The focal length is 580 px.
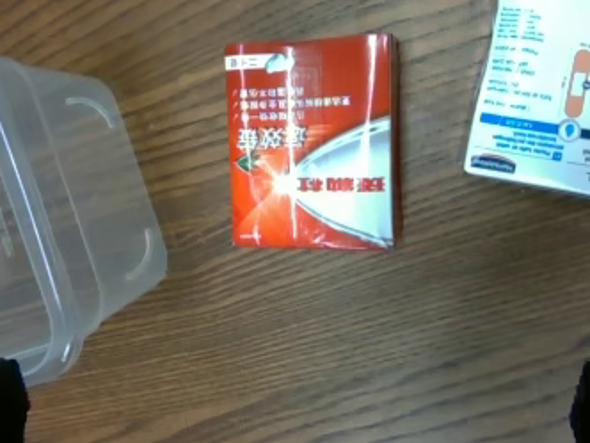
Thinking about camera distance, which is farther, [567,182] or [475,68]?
[475,68]

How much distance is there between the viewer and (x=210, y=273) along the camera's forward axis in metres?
0.294

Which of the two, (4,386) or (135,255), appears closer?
(4,386)

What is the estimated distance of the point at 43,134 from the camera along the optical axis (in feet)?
0.712

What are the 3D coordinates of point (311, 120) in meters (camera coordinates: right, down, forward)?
(0.007, -0.042, 0.235)

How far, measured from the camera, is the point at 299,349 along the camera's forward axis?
0.945ft

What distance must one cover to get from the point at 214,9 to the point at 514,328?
20.1cm

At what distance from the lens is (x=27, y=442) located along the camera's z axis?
0.345 meters

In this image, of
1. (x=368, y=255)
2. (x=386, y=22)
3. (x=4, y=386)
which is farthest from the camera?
(x=368, y=255)

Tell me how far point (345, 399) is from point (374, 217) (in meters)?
0.101

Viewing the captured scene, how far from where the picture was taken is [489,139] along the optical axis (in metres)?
0.209

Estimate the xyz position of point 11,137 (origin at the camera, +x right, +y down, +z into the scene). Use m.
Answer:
(-0.098, -0.029, 0.196)

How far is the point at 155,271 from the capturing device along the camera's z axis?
286 millimetres

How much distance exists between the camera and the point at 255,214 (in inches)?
9.76

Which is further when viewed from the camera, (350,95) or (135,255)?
(135,255)

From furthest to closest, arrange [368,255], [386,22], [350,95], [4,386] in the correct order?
1. [368,255]
2. [386,22]
3. [350,95]
4. [4,386]

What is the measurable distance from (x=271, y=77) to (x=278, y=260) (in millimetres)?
92

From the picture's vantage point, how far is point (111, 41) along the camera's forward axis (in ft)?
0.942

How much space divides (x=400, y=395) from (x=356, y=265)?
65 millimetres

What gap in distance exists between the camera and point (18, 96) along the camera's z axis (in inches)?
8.24

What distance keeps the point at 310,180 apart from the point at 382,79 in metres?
0.050

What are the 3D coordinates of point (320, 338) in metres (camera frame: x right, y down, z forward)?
(0.012, 0.056, 0.284)

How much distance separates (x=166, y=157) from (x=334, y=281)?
10.4cm
